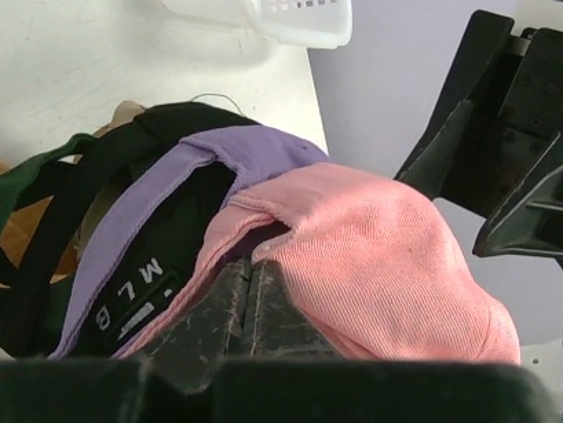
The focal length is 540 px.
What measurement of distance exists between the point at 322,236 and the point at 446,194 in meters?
0.18

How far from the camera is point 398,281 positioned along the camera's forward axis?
157 mm

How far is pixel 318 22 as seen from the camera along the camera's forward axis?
0.63 m

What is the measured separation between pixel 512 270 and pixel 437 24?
1.351ft

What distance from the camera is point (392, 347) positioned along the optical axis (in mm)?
150

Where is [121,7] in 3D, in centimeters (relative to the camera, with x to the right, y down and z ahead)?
(-12.9, -16.5, 43.3)

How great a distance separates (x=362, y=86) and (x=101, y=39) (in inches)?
19.42

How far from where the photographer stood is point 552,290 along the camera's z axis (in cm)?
86.6

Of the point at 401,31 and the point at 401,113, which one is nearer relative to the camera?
the point at 401,31

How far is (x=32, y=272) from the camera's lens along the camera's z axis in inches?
7.82

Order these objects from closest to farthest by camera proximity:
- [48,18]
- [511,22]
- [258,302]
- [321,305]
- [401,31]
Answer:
[258,302] < [321,305] < [511,22] < [48,18] < [401,31]

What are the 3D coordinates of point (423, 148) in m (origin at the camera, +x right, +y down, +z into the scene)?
(0.066, -0.030, 0.253)

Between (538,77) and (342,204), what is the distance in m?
0.17

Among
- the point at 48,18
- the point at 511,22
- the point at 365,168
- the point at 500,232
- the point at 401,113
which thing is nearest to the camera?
the point at 500,232

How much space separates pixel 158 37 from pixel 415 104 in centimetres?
45.8

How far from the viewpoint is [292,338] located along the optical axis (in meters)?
0.09

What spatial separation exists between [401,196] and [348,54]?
0.68 meters

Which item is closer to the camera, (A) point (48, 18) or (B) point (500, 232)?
(B) point (500, 232)

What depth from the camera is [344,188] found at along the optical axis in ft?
0.53

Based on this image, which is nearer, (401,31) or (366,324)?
(366,324)

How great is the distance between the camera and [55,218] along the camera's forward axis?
0.20m

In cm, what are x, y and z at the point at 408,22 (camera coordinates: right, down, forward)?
(17.8, -26.6, 76.0)

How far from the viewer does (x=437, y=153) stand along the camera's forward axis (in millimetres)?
263
